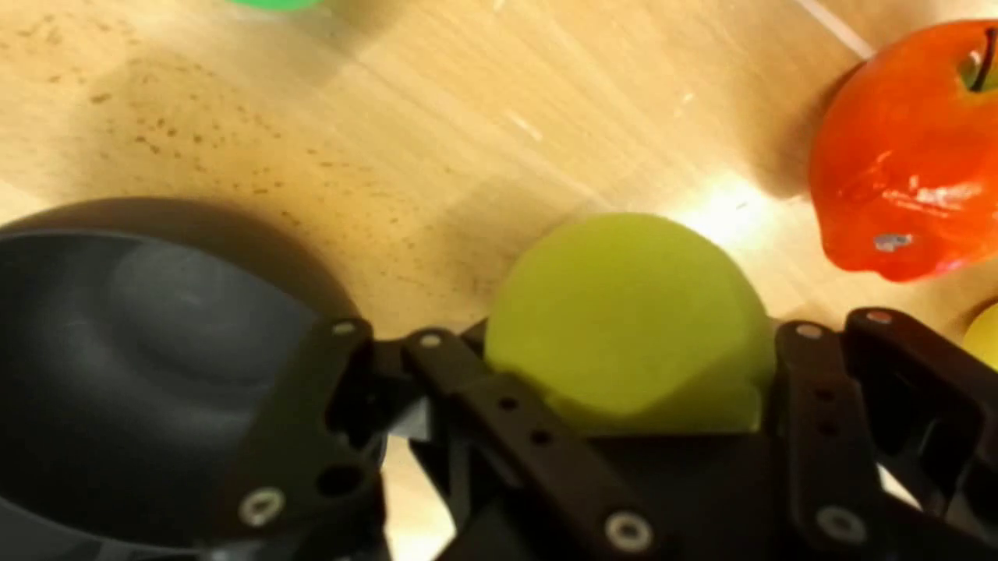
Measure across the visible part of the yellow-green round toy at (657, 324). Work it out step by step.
Physical span ≈ 5.7 cm
Endpoints: (487, 324), (772, 324)
Span in pixels = 772 - 487 = 285 px
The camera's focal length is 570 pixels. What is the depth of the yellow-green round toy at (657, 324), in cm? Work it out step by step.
Depth = focal length * physical span / span in pixels = 570 * 5.7 / 285 = 11.4 cm
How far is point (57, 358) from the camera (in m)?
0.24
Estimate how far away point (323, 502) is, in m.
0.08
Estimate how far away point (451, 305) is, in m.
0.26
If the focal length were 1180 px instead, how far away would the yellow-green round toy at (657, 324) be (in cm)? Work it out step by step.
Depth = focal length * physical span / span in pixels = 1180 * 5.7 / 285 = 23.6 cm
